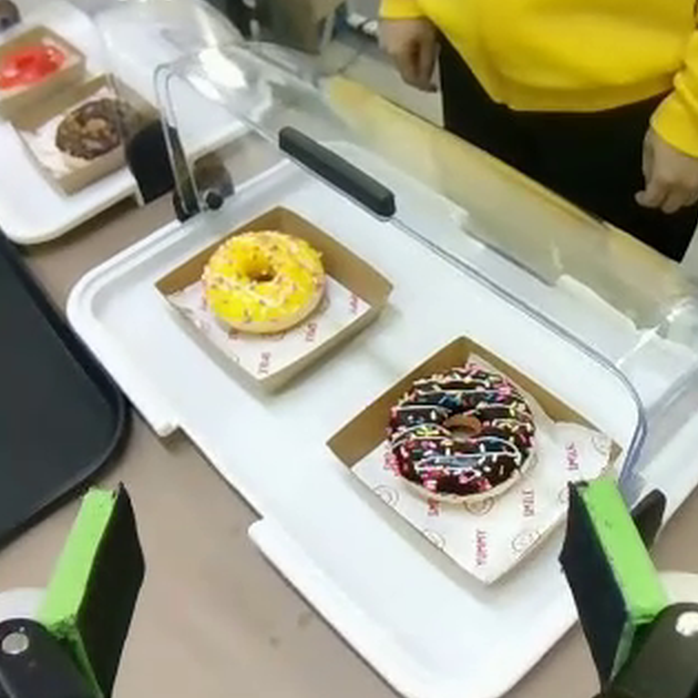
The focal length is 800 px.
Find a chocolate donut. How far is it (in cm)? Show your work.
Location: (462, 426)
Opposite edges: (388, 433), (535, 433)
Span in pixels = 535 - 388 = 147 px
True span ≈ 9.2 cm
Depth = focal length × true span / span in pixels = 800 × 9.2 / 147 = 50.1 cm
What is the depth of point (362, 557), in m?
0.46
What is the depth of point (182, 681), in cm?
41.5
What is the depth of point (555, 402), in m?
0.51
